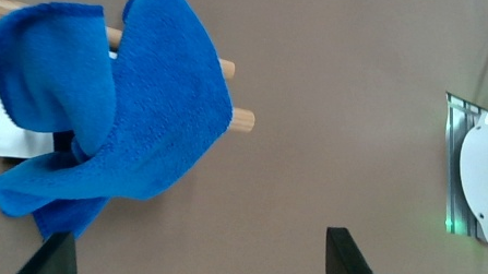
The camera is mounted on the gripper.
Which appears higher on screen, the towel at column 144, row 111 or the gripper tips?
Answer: The towel at column 144, row 111
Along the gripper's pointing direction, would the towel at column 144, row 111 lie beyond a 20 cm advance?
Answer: No
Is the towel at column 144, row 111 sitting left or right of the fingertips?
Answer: Left
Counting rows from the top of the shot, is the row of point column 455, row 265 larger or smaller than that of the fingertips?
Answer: Larger
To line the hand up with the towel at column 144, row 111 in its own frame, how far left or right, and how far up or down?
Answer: 3.5 cm to the left / 3.8 cm up
